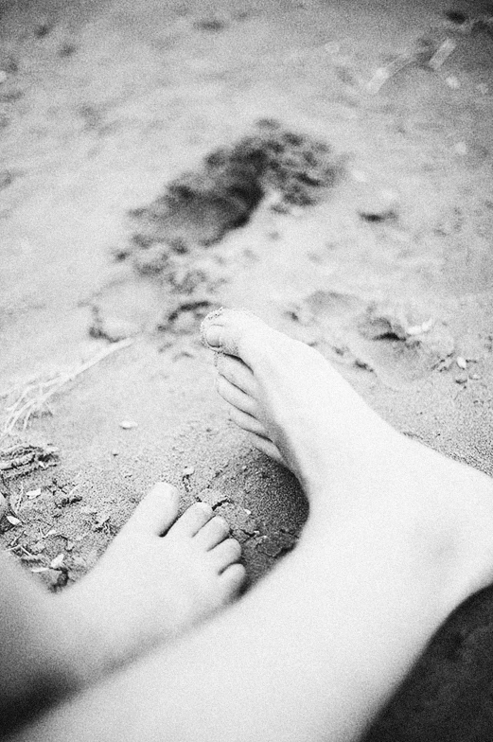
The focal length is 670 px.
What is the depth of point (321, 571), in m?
0.549
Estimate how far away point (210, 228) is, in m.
0.850
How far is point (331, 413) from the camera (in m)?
0.632
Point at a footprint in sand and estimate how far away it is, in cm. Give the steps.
Pixel: (378, 336)
Edges: (291, 313), (448, 357)
Apparent size = √((448 − 291)² + (357 − 313)²) = 163 px
Actual size ≈ 18.0 cm
Distance from the camera = focal length × actual size / apparent size = 670 × 18.0 / 163 = 74.0 cm
